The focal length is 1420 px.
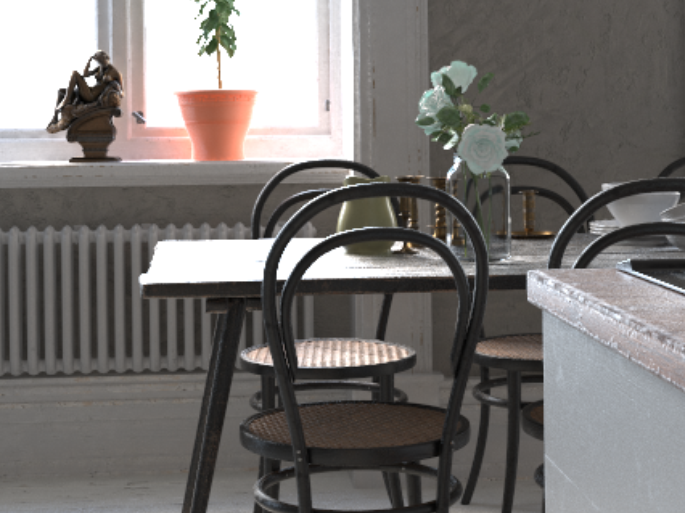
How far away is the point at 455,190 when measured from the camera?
9.50 feet

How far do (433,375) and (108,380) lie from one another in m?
0.94

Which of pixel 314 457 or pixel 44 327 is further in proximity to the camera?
pixel 44 327

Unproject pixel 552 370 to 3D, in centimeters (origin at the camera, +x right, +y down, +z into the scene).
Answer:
(22, 12, 152)

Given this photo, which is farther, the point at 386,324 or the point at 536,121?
the point at 536,121

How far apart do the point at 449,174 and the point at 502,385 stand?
1.02 m

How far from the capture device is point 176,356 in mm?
4104

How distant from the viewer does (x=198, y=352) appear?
166 inches

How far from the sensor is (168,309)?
161 inches

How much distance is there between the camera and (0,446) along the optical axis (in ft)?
13.7

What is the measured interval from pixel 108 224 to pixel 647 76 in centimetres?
161

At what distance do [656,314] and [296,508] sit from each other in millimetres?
1458

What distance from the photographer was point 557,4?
399 cm

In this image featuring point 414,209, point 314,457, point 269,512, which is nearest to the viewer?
point 314,457

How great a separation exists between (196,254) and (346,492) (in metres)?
1.08

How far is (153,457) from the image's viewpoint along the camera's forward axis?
4.21 meters

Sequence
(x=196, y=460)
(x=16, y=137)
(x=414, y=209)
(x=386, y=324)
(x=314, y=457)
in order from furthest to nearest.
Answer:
(x=16, y=137) > (x=386, y=324) > (x=196, y=460) > (x=414, y=209) > (x=314, y=457)

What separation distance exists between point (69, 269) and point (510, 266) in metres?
1.65

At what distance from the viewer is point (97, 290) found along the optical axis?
160 inches

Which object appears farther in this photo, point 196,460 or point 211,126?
point 211,126

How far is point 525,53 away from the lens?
3992mm

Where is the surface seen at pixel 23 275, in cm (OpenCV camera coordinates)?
(-92, 5, 415)

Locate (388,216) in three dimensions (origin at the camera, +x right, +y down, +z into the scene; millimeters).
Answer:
(100, -89, 3120)
